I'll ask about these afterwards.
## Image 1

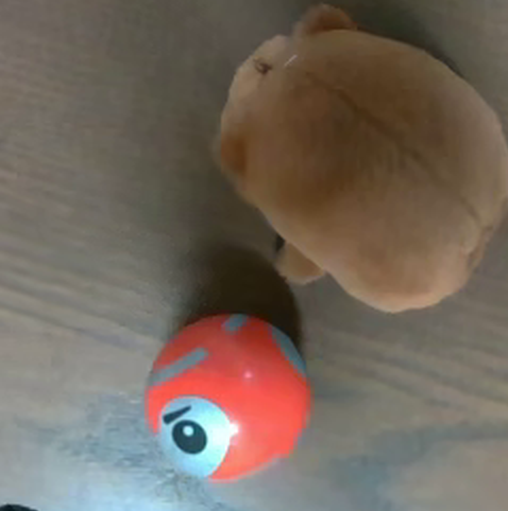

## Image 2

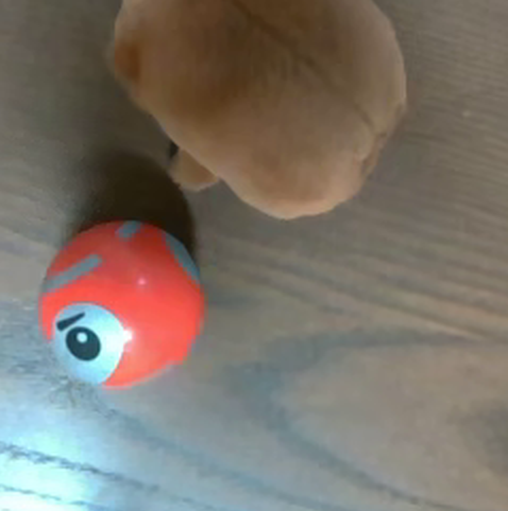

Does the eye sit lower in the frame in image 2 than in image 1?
no
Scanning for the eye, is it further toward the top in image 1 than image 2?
no
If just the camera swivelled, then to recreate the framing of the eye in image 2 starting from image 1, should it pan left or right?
right
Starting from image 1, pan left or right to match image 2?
right
